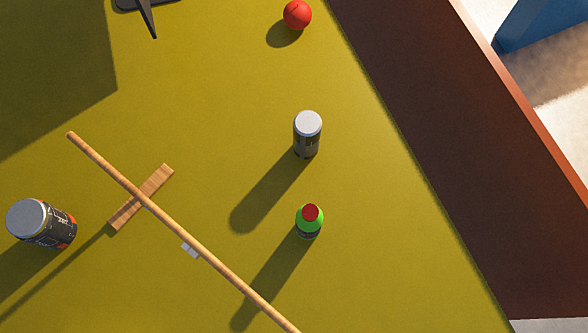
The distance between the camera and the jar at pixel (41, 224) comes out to 81.9 cm.
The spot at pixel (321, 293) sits 90.6 cm from the camera.
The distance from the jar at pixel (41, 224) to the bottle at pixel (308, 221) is 45.8 cm.
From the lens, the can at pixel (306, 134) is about 86.7 cm away.
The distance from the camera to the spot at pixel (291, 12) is 104.2 cm.
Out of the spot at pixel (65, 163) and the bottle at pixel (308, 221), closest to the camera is the bottle at pixel (308, 221).
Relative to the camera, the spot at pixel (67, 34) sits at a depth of 108.8 cm.
